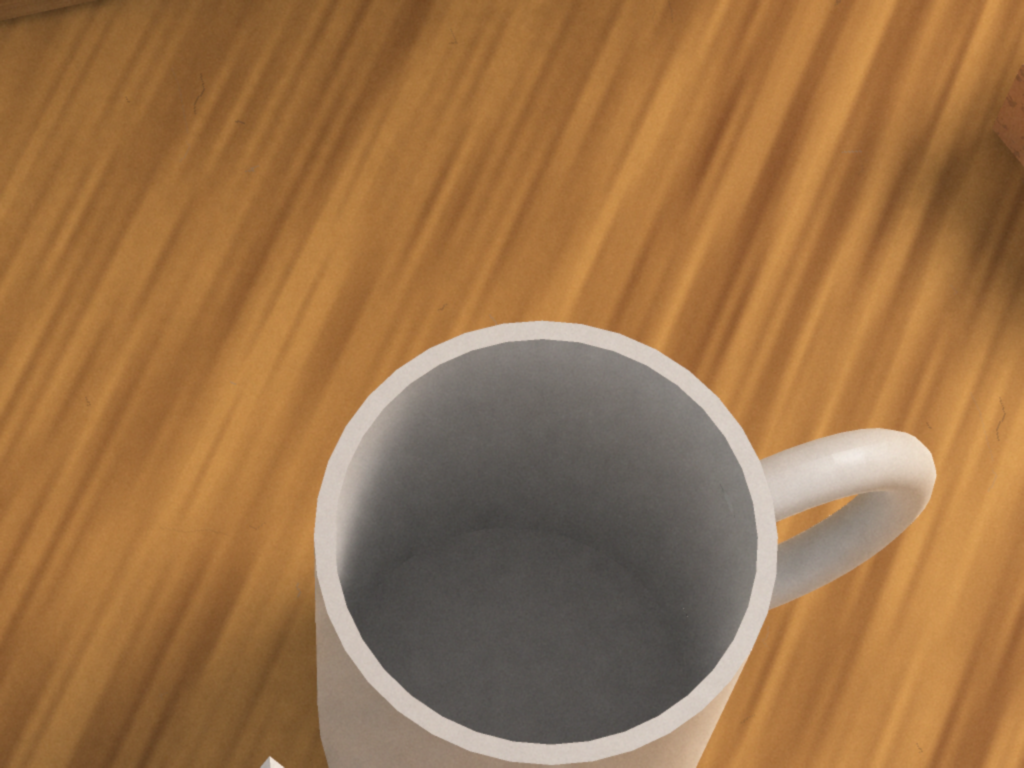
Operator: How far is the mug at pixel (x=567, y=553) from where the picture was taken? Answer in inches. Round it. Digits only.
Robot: 22
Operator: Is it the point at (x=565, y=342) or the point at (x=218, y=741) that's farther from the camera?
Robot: point at (x=218, y=741)
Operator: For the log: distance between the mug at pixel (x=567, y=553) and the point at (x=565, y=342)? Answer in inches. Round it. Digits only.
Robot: 4
